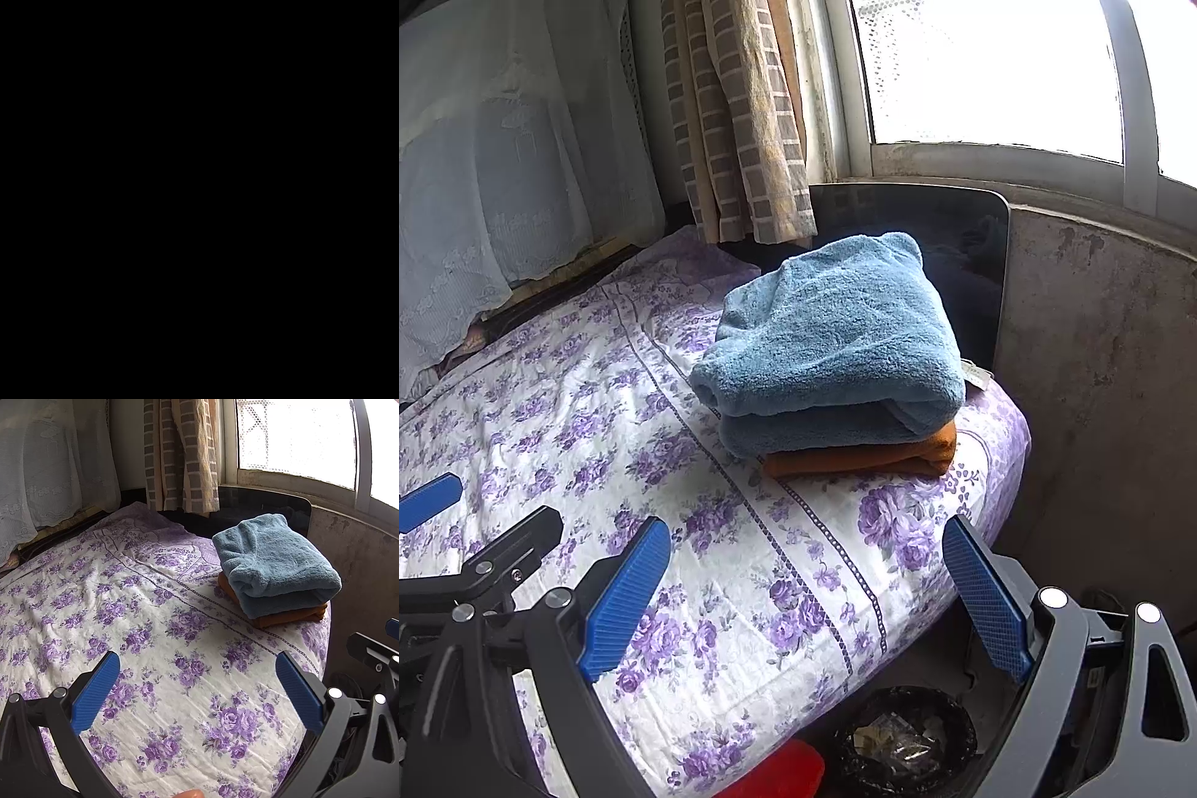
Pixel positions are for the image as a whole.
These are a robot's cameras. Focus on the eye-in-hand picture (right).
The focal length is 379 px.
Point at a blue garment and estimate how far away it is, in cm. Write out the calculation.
Location: (837, 343)
Opposite edges: (705, 404), (945, 315)
Apparent size = sqrt((945 - 705)^2 + (404 - 315)^2) = 256 px
Actual size: about 18.3 cm
Distance = focal length * actual size / apparent size = 379 * 18.3 / 256 = 27.1 cm
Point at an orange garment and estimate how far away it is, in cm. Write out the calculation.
Location: (867, 458)
Opposite edges: (776, 479), (956, 447)
Apparent size = sqrt((956 - 776)^2 + (479 - 447)^2) = 183 px
Actual size: about 14.2 cm
Distance = focal length * actual size / apparent size = 379 * 14.2 / 183 = 29.4 cm
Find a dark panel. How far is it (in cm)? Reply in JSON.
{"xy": [964, 269], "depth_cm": 49.8}
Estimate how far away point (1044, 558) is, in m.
0.657
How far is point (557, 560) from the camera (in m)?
0.246
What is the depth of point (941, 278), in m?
0.536
